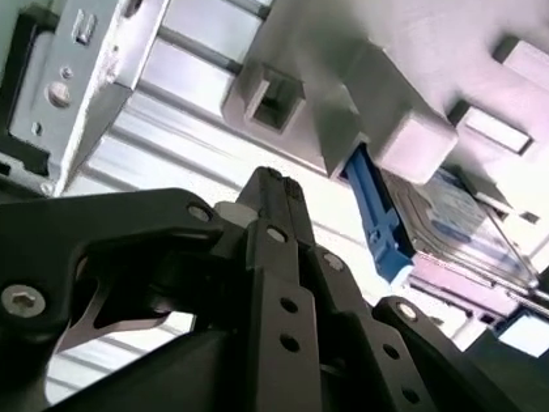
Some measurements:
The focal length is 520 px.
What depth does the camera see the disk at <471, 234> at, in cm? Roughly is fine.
Roughly 29 cm

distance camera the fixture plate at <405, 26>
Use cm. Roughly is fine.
Roughly 34 cm

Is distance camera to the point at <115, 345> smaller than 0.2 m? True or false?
False

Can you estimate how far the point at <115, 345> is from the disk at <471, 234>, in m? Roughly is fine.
Roughly 0.34 m

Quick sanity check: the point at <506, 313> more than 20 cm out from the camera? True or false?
True

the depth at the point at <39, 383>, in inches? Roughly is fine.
Roughly 3 in

